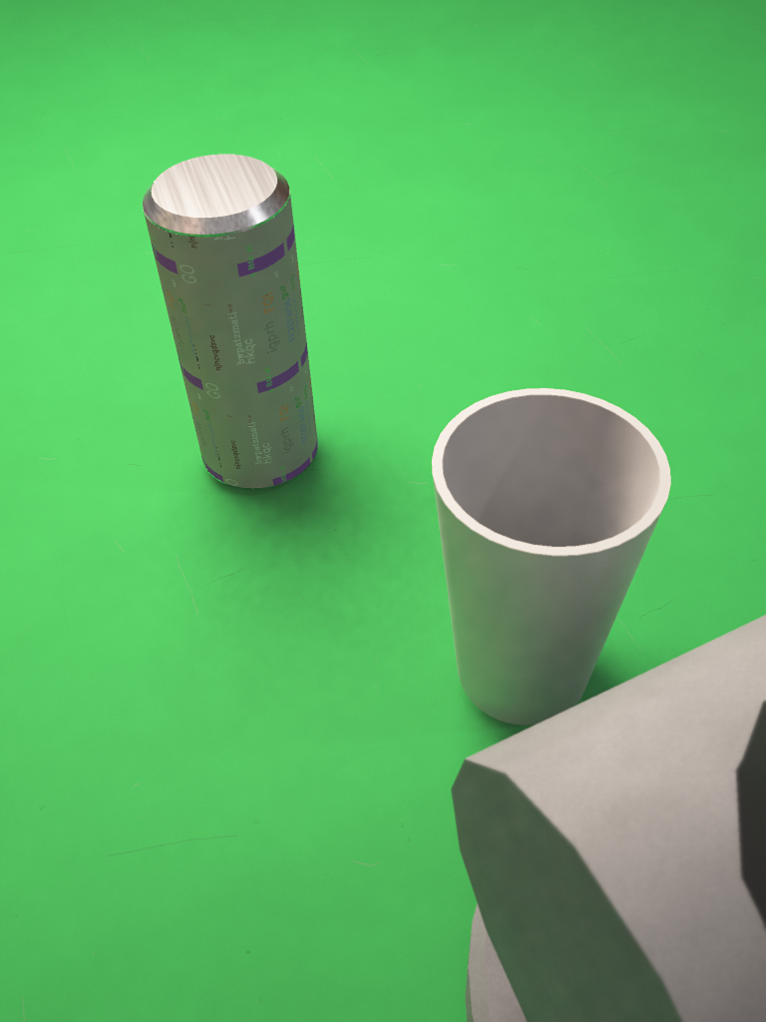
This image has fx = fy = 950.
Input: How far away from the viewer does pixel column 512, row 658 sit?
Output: approximately 12.0 inches
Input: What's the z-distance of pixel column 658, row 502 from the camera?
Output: approximately 10.5 inches
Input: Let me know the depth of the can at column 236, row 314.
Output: approximately 13.8 inches
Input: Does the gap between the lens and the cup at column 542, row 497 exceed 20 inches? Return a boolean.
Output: false
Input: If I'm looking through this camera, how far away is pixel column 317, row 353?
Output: approximately 19.3 inches
